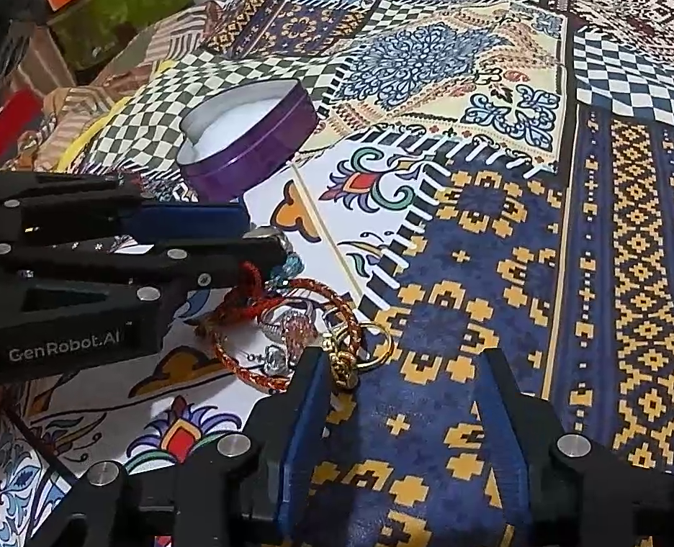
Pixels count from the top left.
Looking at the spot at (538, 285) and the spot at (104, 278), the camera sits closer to the spot at (104, 278).
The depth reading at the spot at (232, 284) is 16.2 cm.
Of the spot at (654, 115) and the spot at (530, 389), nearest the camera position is the spot at (530, 389).
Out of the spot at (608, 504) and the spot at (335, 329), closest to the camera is the spot at (608, 504).
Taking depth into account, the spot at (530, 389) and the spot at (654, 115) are 21.3 cm apart.
